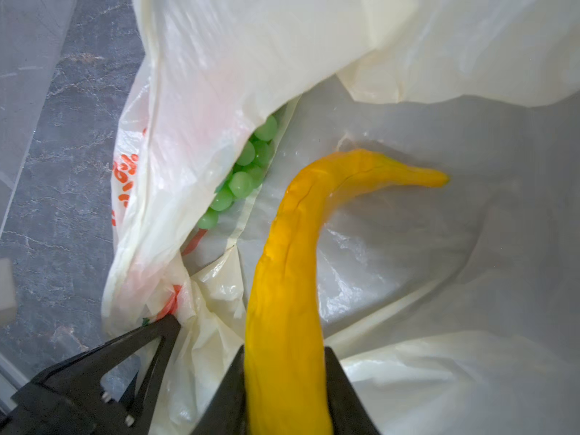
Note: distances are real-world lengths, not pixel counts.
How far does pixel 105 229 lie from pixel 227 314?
159mm

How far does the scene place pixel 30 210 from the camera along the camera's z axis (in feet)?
0.922

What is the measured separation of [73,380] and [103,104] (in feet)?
0.810

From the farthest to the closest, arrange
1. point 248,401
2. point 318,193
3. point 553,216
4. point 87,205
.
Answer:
point 87,205 > point 553,216 > point 318,193 > point 248,401

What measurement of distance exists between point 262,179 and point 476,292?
16.8 cm

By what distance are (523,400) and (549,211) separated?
11.2cm

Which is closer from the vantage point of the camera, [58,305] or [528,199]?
[528,199]

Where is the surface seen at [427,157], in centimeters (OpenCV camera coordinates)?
(9.8, -4.0, 17.4)

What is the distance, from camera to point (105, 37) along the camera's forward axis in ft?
0.870

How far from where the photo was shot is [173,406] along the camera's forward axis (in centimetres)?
20.2

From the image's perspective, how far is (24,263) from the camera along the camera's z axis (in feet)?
0.911

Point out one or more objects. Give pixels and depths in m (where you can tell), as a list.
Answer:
- banana [286,264]: 0.081 m
- green grapes [248,169]

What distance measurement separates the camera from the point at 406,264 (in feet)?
0.572

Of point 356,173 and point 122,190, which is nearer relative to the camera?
point 356,173

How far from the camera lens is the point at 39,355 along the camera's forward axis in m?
0.264

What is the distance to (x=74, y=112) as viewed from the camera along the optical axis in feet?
0.889

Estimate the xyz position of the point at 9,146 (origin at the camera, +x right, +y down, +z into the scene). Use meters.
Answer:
(-0.371, -0.089, 0.319)

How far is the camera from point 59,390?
13.2 centimetres
